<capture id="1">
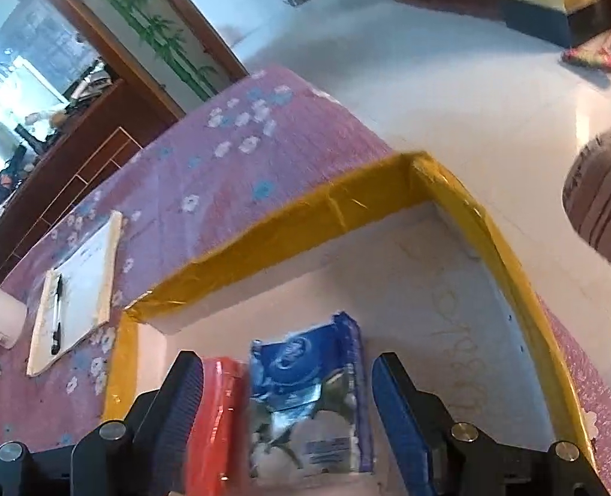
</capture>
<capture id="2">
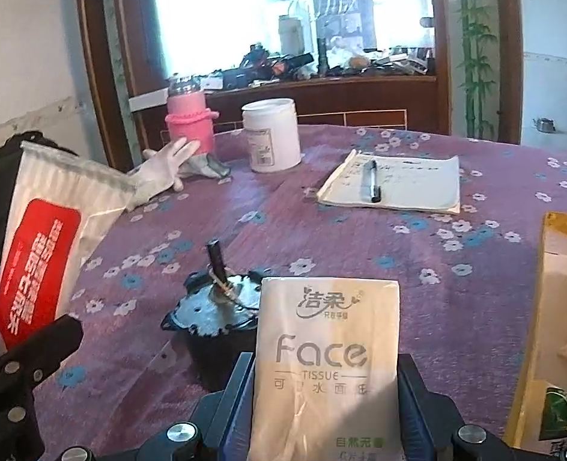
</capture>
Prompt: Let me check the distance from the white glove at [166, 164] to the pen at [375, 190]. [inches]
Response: They're about 12.7 in apart.

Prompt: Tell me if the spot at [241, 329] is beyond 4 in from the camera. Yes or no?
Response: yes

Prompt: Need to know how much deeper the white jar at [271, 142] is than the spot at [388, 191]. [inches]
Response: Close to 4.4 in.

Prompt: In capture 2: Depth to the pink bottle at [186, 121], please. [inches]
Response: It's roughly 23.6 in from the lens.

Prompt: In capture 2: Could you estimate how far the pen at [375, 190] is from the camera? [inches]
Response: 17.4 in from the camera.

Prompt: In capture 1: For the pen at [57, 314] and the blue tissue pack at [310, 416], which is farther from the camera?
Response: The pen lies farther out.

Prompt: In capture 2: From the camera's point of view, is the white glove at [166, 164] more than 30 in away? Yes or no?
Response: no

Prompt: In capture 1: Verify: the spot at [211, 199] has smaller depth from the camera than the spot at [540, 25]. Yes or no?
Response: yes

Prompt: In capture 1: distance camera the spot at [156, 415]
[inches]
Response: 3.1 in or so.

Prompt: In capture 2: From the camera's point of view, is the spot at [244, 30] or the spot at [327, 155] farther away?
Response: It's the spot at [244, 30].

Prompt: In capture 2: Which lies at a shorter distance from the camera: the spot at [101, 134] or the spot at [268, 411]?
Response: The spot at [268, 411] is closer to the camera.

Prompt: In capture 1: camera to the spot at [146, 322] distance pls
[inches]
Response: About 9.8 in from the camera.

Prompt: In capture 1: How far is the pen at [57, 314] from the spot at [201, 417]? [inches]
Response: About 13.4 in apart.

